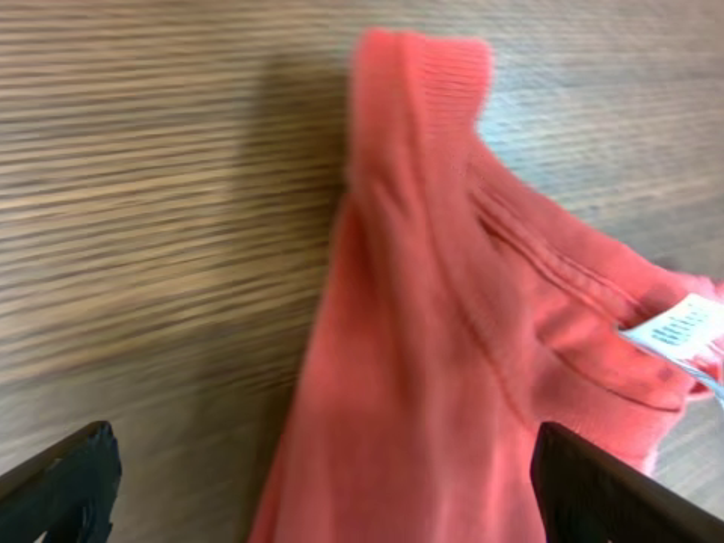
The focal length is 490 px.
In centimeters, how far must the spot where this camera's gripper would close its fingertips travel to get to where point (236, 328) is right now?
5.0

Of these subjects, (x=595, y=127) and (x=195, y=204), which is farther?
(x=595, y=127)

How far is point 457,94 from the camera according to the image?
135mm

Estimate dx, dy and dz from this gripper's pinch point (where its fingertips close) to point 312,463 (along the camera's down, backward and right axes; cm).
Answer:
(2.0, -4.0, -0.6)

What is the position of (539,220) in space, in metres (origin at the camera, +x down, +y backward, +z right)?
(-0.017, -0.167, 0.059)

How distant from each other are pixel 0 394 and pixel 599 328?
0.184m

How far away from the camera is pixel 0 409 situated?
10.7cm

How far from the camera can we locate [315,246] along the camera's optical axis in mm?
140

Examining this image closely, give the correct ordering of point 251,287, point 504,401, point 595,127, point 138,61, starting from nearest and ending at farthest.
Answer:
point 138,61, point 251,287, point 504,401, point 595,127

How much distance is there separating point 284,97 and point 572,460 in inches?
4.17

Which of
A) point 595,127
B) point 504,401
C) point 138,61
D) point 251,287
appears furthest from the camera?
point 595,127

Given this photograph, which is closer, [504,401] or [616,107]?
[504,401]

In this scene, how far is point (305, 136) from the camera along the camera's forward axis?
13.4 cm

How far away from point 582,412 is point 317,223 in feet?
0.385

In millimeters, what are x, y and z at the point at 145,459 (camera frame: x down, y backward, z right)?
(50, -125, -57)

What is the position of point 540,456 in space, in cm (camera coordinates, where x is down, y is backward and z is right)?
(3.5, -9.5, 3.4)

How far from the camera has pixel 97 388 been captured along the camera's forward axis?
0.384 ft

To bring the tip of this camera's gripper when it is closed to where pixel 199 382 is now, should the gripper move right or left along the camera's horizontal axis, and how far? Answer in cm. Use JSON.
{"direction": "left", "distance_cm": 3.6}

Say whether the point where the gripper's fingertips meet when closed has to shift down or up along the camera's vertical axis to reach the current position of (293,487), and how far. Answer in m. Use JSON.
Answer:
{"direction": "down", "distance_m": 0.026}

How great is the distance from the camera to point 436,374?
0.464 ft

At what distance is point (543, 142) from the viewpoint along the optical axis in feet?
0.577

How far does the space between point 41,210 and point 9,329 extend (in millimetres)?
28

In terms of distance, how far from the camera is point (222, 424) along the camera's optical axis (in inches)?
5.28

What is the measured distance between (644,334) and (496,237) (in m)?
0.073

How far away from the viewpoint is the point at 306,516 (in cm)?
13.4

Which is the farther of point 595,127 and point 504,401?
point 595,127
